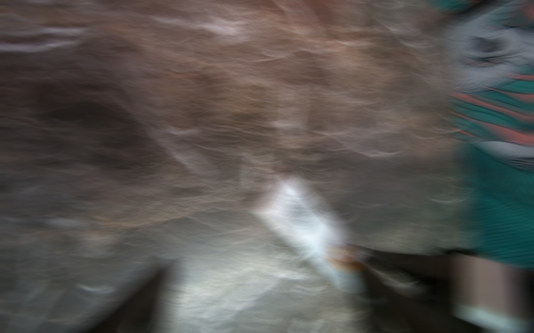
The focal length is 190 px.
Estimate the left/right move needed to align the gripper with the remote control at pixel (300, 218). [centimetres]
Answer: Right 4.4 cm
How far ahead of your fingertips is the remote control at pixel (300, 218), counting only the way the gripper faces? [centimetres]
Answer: 9.5 cm
